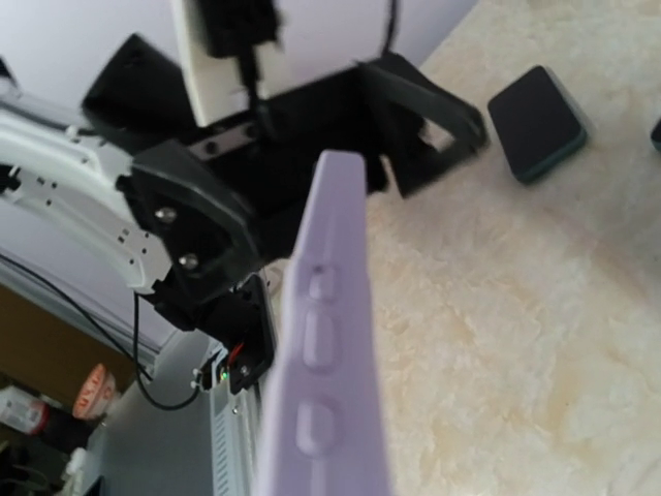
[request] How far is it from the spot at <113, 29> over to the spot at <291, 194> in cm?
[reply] roughly 59.3 centimetres
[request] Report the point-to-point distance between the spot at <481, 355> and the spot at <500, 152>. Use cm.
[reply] roughly 21.0 centimetres
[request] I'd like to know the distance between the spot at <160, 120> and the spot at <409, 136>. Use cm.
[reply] roughly 13.8 centimetres
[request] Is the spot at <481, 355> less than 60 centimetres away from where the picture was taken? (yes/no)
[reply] yes
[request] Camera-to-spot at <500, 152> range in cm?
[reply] roughly 47.9 centimetres
